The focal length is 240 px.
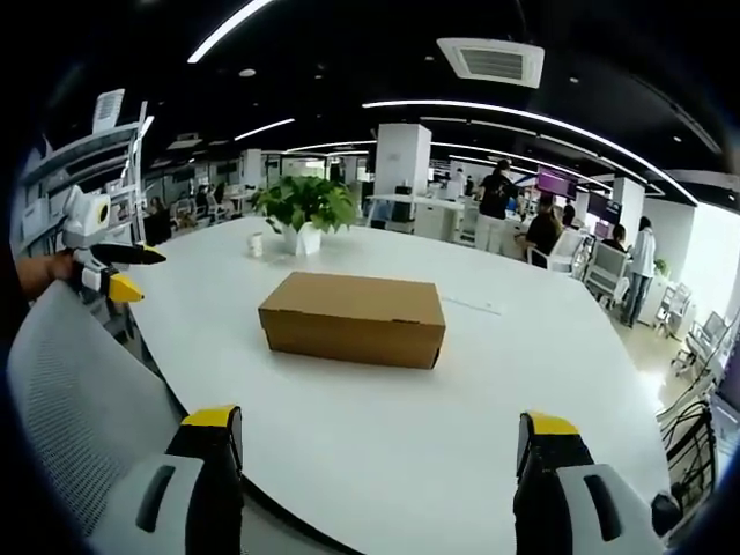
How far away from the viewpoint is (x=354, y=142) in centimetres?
548.3

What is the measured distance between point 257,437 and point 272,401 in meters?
0.06

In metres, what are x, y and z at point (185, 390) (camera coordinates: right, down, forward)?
(-0.315, 0.150, 0.283)

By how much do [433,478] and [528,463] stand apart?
21.5cm

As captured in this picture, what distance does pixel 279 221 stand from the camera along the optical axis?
2.590 feet

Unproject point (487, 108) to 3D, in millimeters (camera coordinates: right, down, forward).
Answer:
(1795, -3164, 2868)

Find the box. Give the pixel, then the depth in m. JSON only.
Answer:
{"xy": [354, 318], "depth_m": 0.354}

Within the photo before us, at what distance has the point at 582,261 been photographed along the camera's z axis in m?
2.18

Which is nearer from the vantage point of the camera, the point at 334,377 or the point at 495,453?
the point at 495,453

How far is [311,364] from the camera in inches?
15.05

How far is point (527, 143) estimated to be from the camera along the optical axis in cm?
447.6

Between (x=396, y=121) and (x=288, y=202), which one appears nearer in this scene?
(x=288, y=202)

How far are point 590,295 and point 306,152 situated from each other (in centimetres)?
684.9

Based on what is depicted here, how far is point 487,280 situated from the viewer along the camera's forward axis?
2.510 ft

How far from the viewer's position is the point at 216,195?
4.70 meters

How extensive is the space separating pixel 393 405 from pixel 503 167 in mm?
3114

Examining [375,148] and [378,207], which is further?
[375,148]

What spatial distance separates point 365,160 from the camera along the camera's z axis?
5.69 meters
